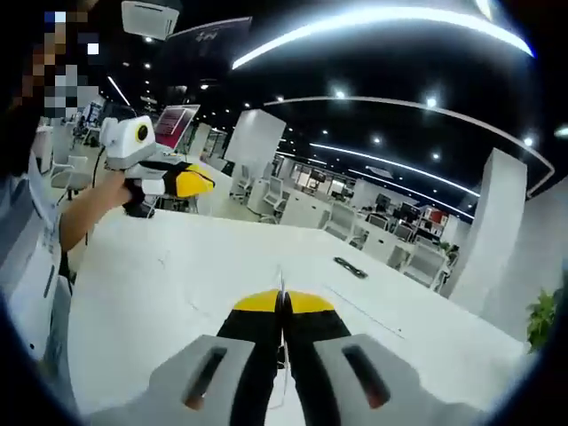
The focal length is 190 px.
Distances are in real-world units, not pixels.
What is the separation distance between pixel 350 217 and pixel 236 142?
3.802m

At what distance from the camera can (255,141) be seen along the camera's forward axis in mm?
4675

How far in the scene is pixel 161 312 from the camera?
0.672 feet

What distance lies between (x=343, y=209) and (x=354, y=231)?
1.112 ft

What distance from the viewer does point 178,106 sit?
2.402 ft

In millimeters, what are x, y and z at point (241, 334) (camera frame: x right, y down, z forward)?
(-17, 52, 65)

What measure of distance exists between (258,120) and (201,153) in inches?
75.41

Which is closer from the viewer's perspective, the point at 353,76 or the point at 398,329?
the point at 398,329

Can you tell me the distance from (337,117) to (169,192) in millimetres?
4475

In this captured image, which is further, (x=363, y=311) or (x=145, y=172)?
(x=363, y=311)

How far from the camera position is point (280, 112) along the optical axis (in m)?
4.723

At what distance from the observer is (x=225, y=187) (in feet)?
7.081

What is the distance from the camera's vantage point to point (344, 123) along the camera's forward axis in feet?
13.224

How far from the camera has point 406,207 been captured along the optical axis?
165.73 inches

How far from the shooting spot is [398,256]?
2.006m

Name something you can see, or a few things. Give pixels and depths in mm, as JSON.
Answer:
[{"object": "red display screen", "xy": [176, 126], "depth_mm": 690}, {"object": "large white bench", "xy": [177, 284], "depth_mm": 282}]

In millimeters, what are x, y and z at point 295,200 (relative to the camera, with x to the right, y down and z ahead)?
(212, -175, 3109)

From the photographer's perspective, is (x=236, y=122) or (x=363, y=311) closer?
(x=363, y=311)
